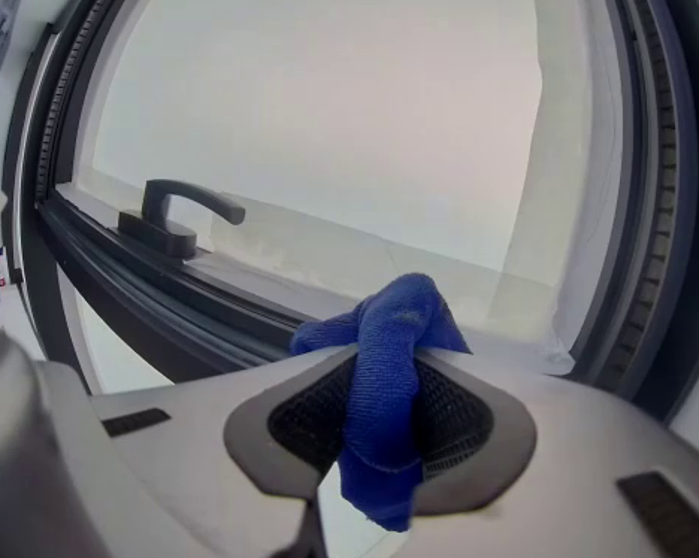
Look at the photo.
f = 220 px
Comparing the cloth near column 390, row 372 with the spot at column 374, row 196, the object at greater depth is the spot at column 374, row 196.
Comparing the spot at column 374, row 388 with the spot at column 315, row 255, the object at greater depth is the spot at column 315, row 255.
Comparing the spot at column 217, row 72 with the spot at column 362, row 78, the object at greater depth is the spot at column 217, row 72.
